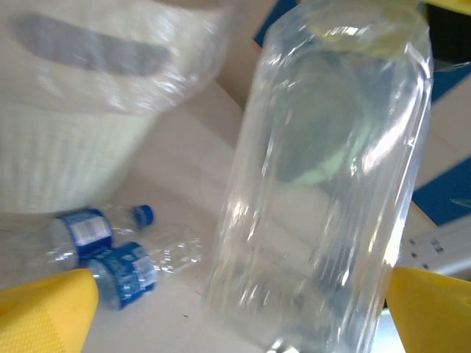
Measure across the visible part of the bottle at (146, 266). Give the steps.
Actual size ≈ 5.3 cm
Opposite edges: (134, 242), (156, 285)
Apparent size = √((156 - 134)² + (285 - 242)²) = 48 px
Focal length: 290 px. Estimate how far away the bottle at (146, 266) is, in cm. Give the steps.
Depth = focal length · actual size / apparent size = 290 · 5.3 / 48 = 32.0 cm
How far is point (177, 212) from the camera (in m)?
0.451
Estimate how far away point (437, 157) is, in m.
0.595
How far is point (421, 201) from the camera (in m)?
0.644
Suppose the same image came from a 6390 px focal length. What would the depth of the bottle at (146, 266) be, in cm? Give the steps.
Depth = focal length · actual size / apparent size = 6390 · 5.3 / 48 = 705.6 cm
